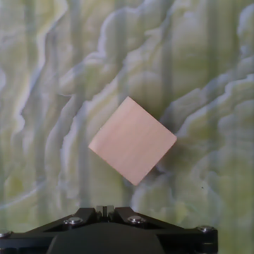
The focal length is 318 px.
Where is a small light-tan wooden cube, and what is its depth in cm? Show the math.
Pixel: (132, 141)
Edge pixels: (111, 166), (153, 117)
Size in pixels = sqrt((153 - 111)**2 + (166 - 117)**2) = 65 px
Real size ~ 5.0 cm
Depth = focal length * real size / size in pixels = 318 * 5.0 / 65 = 24.5 cm
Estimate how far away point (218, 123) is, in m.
0.288
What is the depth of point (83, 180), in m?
0.297
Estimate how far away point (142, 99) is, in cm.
28.8
